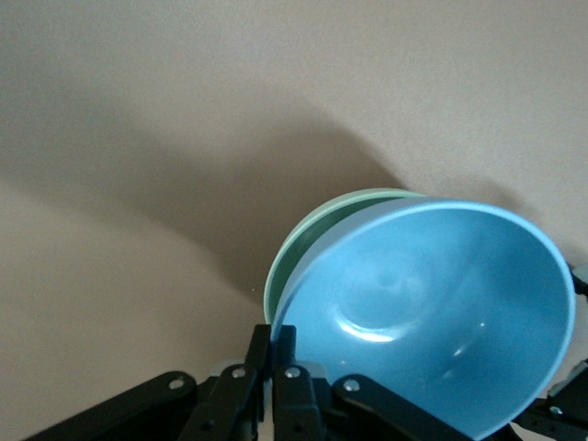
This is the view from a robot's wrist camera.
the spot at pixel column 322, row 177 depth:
23.3 cm
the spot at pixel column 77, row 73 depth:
20.4 cm
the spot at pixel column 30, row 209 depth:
23.2 cm
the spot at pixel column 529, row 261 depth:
15.4 cm
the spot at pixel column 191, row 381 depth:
11.2 cm
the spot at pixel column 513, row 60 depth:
21.1 cm
